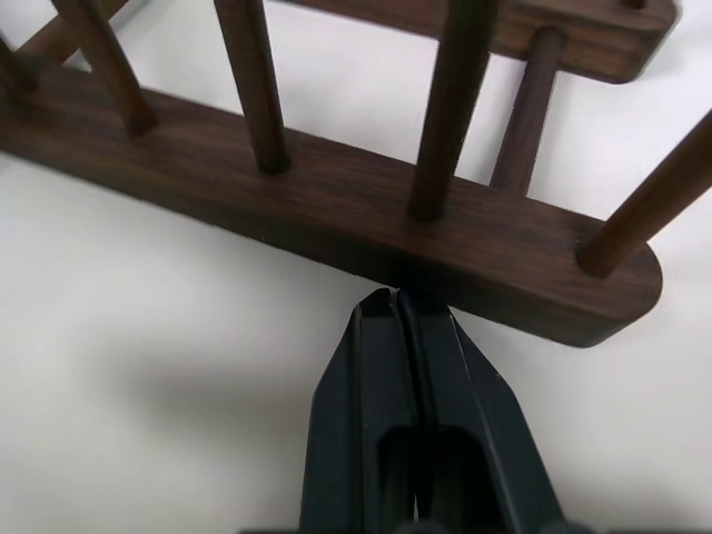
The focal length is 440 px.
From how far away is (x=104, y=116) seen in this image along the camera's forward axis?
0.112 meters

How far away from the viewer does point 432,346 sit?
2.88 inches

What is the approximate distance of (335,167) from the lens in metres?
0.100

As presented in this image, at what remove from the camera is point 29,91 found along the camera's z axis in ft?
0.389

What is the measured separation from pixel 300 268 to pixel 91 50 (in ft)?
0.214

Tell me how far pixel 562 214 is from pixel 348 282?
50mm

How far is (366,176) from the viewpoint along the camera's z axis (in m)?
0.097

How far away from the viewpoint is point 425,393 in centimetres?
6.5

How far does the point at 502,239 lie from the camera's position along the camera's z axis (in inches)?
3.54

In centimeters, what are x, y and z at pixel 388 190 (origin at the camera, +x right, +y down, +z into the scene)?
(0.8, -1.7, 9.5)

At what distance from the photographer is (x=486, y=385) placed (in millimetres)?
67

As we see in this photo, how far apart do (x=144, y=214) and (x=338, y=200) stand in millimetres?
57

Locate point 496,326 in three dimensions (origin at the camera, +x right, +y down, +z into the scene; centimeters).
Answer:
(3.4, 1.4, 10.4)

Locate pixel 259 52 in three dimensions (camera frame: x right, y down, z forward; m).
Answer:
(-0.017, -0.039, 0.079)

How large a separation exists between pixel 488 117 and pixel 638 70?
56 millimetres

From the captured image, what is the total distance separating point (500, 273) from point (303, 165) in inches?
1.98

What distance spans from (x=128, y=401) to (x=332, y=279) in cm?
5.4

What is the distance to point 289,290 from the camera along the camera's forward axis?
0.108 metres
